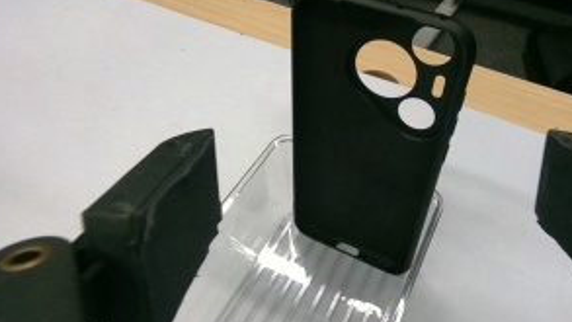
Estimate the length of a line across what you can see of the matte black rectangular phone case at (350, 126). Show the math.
Real span ≈ 7.6 cm
Edge pixels: (293, 110), (445, 152)
Span in the image = √((445 − 293)² + (152 − 110)²) = 158 px
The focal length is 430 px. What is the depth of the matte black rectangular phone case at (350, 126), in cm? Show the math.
Depth = focal length × real span / span in the image = 430 × 7.6 / 158 = 20.7 cm
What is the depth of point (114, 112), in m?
0.358
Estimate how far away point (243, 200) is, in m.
0.229
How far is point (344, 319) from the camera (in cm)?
24.1
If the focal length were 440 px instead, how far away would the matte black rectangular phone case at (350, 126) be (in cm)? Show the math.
Depth = focal length × real span / span in the image = 440 × 7.6 / 158 = 21.2 cm
